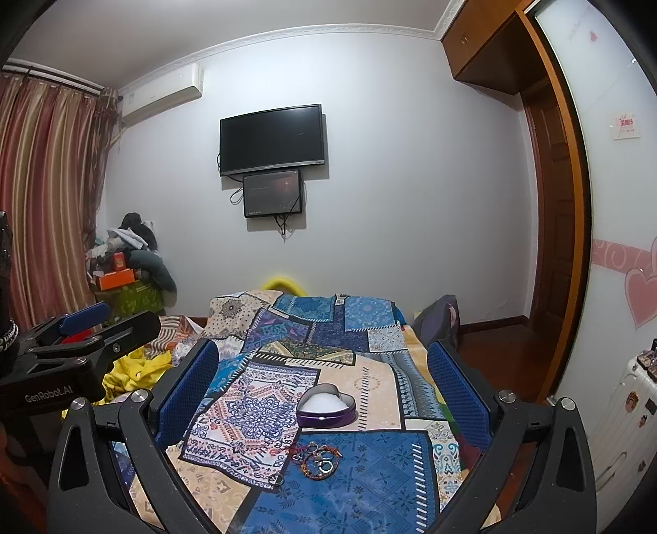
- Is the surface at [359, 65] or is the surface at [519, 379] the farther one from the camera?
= surface at [359, 65]
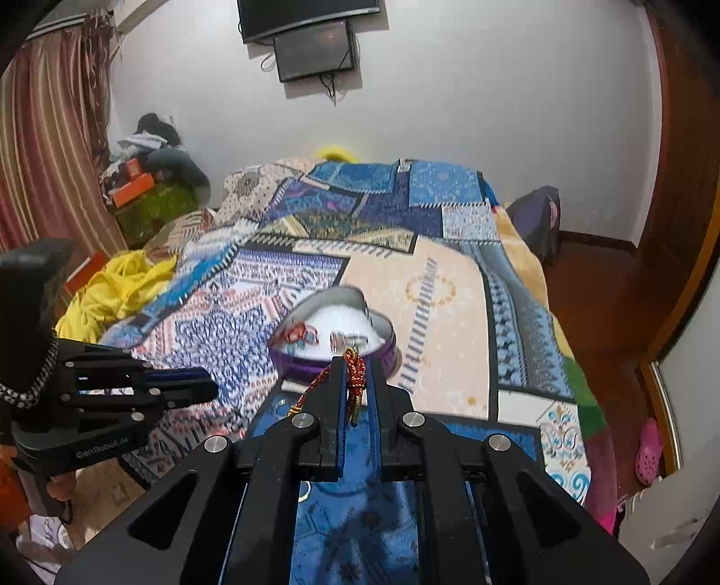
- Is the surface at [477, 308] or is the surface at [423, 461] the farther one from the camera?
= surface at [477, 308]
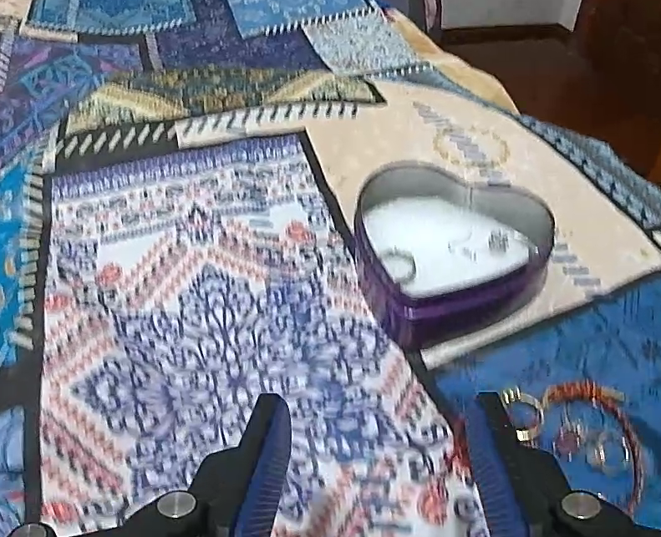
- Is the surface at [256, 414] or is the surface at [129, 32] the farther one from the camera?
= surface at [129, 32]
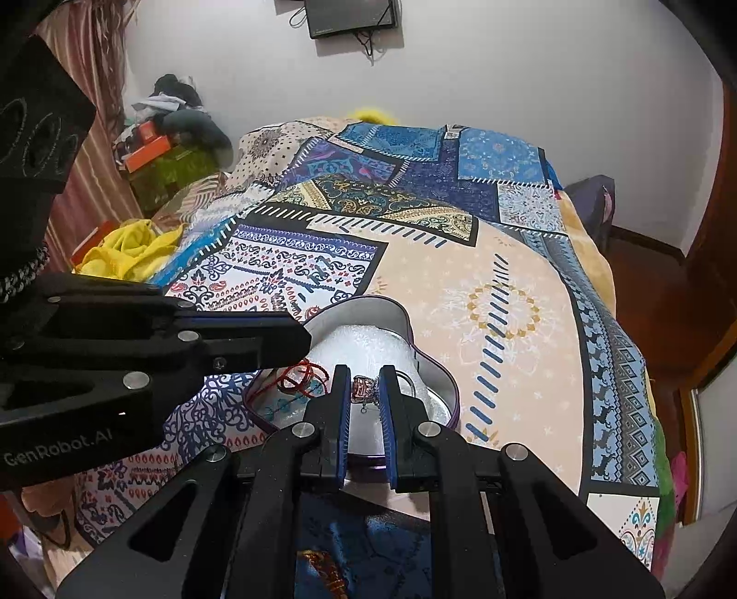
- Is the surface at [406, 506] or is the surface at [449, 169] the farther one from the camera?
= surface at [449, 169]
